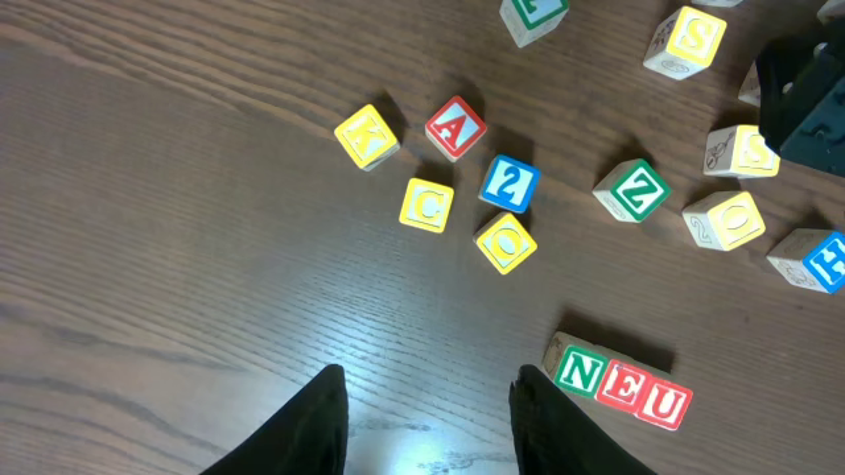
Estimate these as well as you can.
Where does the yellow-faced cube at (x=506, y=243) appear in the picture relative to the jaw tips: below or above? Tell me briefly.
In the picture, the yellow-faced cube at (x=506, y=243) is above the jaw tips.
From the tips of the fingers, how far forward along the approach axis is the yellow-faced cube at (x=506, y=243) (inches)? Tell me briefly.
Something like 6.9 inches.
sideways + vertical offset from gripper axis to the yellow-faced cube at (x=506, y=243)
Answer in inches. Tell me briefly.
Move the gripper 2.1 inches right and 2.1 inches down.
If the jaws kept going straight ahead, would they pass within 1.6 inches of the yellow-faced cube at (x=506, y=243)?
No.
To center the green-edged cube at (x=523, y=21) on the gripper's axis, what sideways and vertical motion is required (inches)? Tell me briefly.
Roughly 2.4 inches right and 3.0 inches up.
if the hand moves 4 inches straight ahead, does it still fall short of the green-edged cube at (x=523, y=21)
Yes.
